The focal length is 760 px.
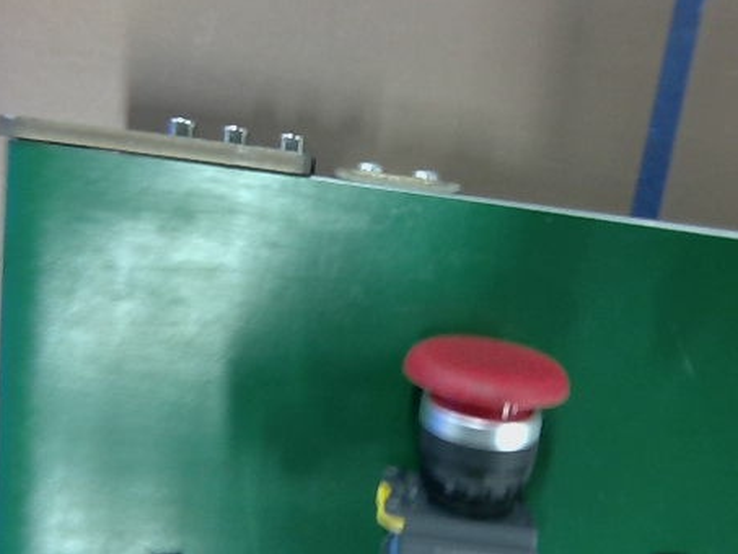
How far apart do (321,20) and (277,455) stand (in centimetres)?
14.4

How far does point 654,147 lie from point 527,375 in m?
0.11

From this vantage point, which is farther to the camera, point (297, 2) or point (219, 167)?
point (297, 2)

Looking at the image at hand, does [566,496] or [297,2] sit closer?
[566,496]

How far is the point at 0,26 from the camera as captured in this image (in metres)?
0.26

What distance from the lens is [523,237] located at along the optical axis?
7.80 inches

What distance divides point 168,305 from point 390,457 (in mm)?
72

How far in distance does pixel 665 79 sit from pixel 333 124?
0.11 metres

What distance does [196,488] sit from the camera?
0.21 m

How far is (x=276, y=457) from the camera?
0.21 metres

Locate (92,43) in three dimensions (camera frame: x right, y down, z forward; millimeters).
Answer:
(-93, -79, 256)

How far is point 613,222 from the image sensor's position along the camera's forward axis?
0.649ft

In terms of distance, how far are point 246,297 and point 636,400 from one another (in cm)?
10.9

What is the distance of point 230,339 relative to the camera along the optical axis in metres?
0.20

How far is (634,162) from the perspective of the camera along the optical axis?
0.26 metres

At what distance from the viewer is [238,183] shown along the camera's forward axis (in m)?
0.19

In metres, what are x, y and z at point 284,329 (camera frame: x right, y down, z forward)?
(-0.023, 0.014, 0.201)

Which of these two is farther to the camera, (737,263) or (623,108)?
(623,108)

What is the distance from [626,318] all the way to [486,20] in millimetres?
115

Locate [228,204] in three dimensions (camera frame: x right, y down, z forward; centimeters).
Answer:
(-3.6, -1.9, 19.5)

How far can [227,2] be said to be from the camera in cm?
25.5
